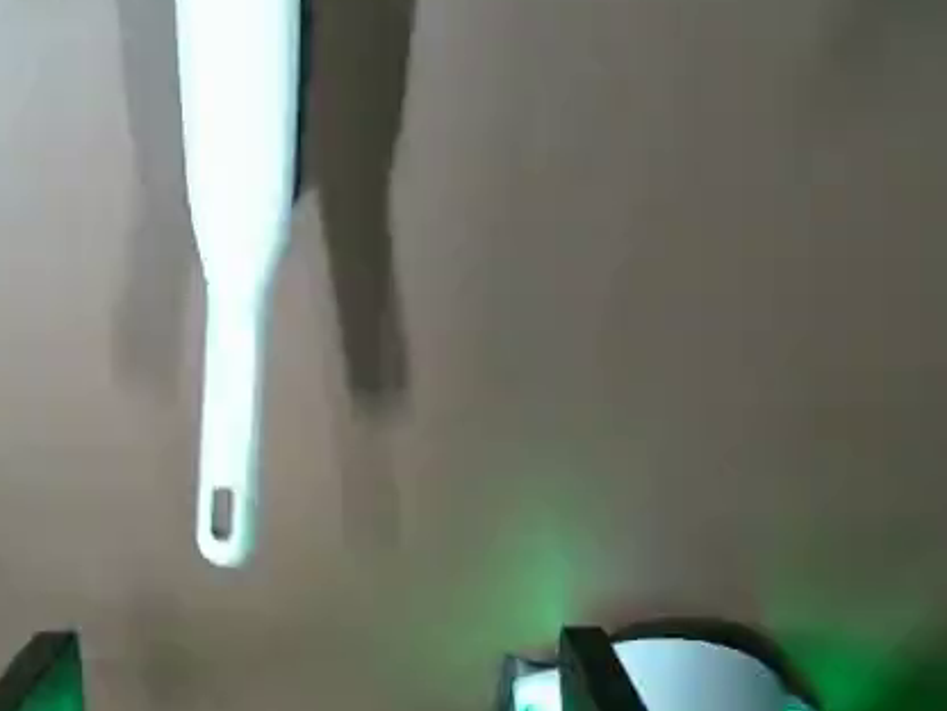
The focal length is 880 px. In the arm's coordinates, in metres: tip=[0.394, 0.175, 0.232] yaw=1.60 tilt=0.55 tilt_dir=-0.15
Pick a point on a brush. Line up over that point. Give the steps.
Brush: at (233, 124)
Going straight down, the gripper lands at: (419, 109)
Offset right in the image ≈ -0.059 m
Offset up in the image ≈ 0.015 m
Image right, in the arm's axes = (cos(yaw), sin(yaw)) = (cos(1.60), sin(1.60)) = (-0.029, 1.000)
Image up, in the arm's axes = (-sin(yaw), cos(yaw)) = (-1.000, -0.029)
Move = offset right · image right + offset up · image up = -0.059 · (-0.029, 1.000) + 0.015 · (-1.000, -0.029) = (-0.013, -0.059) m
Target = tip + move = (0.394, 0.175) + (-0.013, -0.059) = (0.381, 0.116) m
Length of the move = √((-0.013)² + (-0.059)²) = 0.060 m
Lined up to begin with (within 0.02 m)? 0.060 ≥ 0.02, so no
